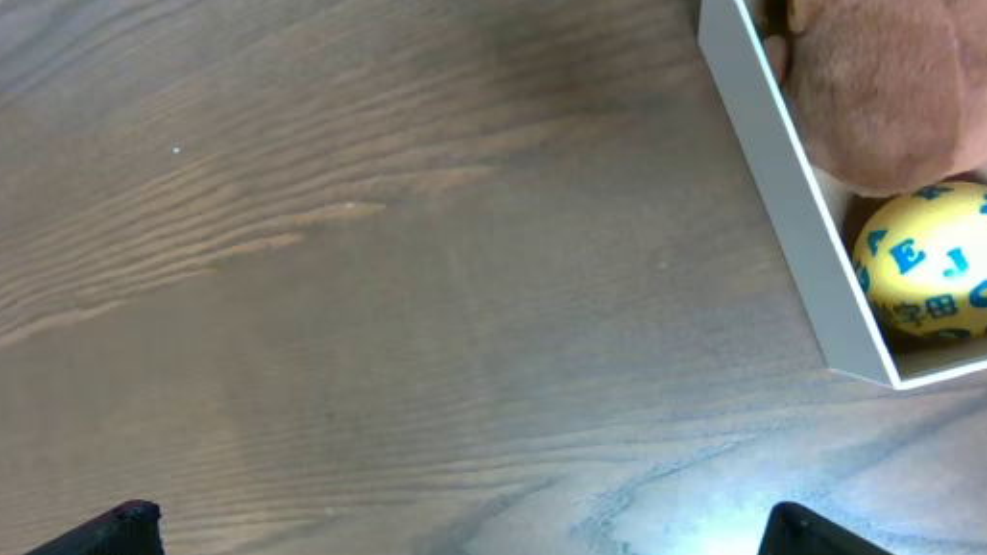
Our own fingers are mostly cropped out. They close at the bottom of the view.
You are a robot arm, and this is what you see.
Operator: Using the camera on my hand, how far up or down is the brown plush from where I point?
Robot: Up: 50 mm.
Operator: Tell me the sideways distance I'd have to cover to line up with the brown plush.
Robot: Right: 166 mm.
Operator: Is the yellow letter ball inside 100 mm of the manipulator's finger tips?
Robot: No.
